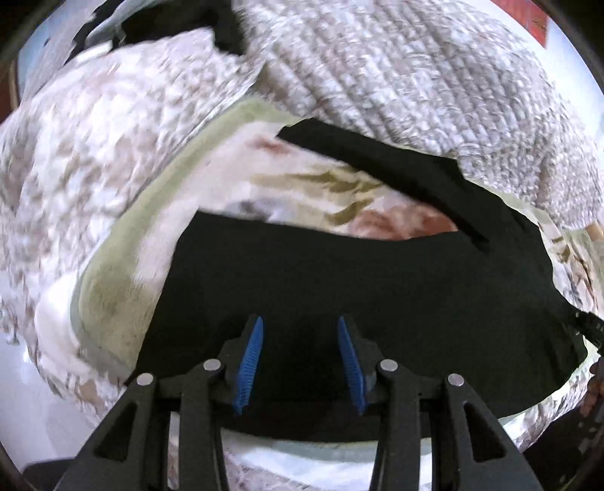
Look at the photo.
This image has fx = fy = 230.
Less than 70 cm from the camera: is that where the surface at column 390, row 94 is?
yes

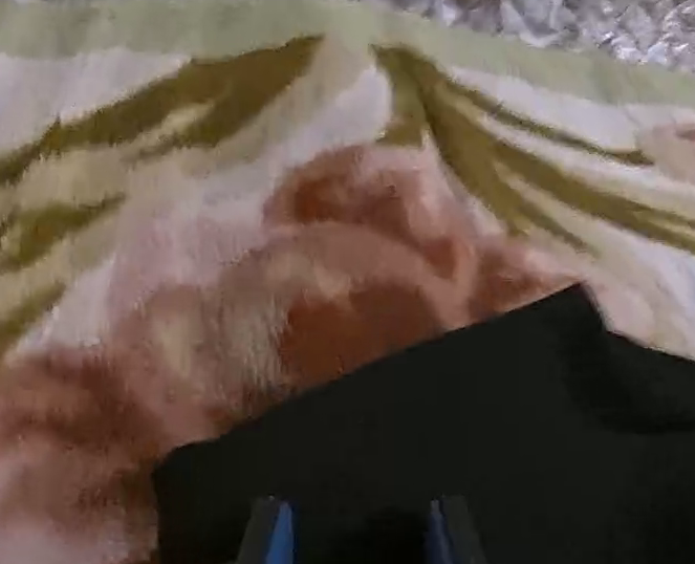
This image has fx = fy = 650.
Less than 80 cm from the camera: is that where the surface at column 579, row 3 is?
yes

